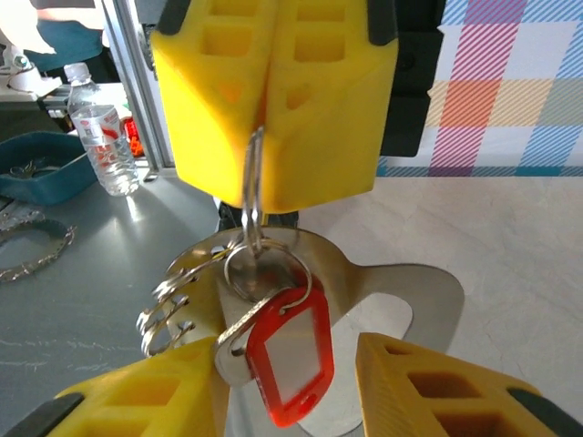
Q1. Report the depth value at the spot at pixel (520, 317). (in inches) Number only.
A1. 17.0

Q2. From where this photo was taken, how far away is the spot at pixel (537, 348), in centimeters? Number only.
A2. 40.0

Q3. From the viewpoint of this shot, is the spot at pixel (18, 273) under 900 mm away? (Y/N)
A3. Y

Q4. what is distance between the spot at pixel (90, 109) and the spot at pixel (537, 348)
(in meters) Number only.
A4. 0.701

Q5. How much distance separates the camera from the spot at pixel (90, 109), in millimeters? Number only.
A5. 571

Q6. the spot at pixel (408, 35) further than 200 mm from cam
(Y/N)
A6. N

